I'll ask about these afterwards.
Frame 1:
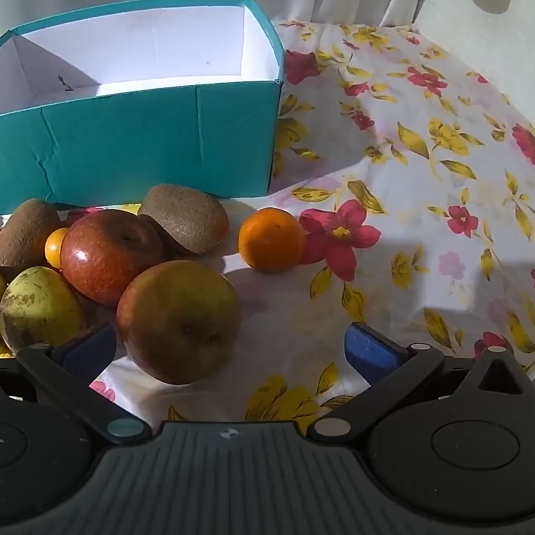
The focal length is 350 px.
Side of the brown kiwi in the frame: left.
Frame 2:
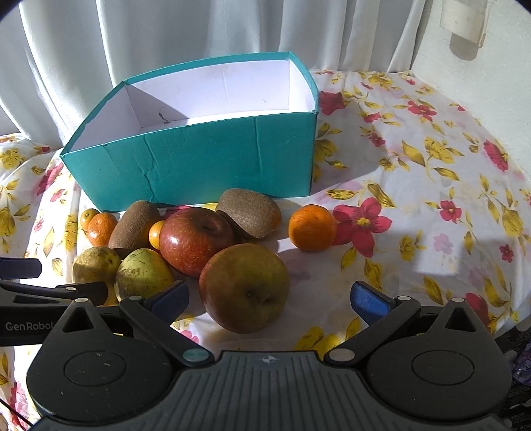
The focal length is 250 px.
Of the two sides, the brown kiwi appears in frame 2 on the left.
